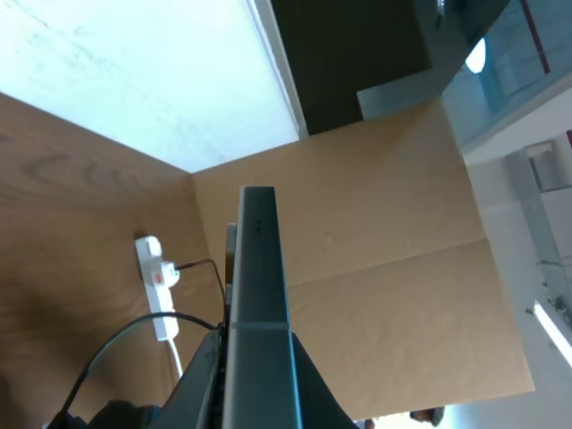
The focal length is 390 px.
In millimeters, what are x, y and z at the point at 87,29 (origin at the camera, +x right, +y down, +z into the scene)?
(-232, -217, 437)

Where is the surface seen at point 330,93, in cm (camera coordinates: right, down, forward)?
(12.7, -34.9, 112.4)

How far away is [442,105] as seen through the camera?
1100 millimetres

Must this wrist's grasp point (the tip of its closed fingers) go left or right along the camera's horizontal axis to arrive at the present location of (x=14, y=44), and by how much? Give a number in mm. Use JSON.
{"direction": "left", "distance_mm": 306}

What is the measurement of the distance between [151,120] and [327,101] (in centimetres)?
56.6

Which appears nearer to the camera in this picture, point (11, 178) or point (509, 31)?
point (11, 178)

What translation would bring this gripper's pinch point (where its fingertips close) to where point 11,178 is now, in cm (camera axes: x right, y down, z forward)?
(-35.4, -8.2, 38.8)

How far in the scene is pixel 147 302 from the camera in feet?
2.447

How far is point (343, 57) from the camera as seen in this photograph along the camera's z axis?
1.092 m

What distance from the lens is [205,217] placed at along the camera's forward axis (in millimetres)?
1203

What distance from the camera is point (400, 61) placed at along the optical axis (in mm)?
1109

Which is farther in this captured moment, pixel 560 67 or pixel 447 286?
pixel 560 67

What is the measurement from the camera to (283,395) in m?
0.064

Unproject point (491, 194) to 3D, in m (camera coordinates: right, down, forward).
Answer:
(1.735, -0.167, 3.365)

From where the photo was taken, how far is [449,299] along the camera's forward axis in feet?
3.489

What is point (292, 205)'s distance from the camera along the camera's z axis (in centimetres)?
115.2

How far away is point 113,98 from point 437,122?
2.800 ft

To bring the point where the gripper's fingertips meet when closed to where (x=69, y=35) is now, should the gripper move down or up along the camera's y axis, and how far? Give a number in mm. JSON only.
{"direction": "up", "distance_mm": 245}

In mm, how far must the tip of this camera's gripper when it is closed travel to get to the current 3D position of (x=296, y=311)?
1068

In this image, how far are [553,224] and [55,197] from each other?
3.439 meters

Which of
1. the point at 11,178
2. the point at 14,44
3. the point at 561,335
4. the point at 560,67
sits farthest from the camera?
the point at 561,335

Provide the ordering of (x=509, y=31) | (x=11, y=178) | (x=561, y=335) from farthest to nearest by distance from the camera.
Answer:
1. (x=509, y=31)
2. (x=561, y=335)
3. (x=11, y=178)

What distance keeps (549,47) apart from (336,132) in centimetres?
244.7

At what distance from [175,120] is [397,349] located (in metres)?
0.826

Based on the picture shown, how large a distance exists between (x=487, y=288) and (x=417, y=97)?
0.556 metres

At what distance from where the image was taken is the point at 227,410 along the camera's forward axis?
6.0 centimetres
